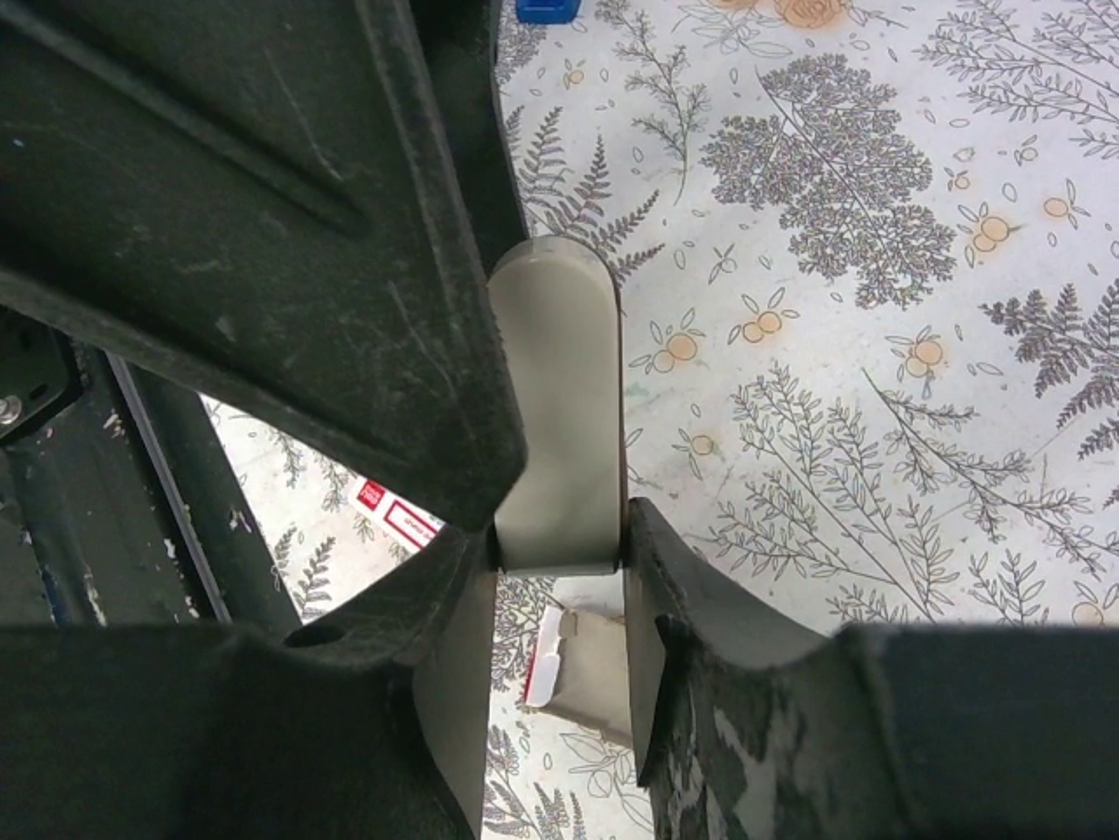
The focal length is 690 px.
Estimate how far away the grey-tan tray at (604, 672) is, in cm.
24.9
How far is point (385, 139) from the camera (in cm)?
6.7
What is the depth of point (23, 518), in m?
0.329
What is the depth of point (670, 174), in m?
0.310
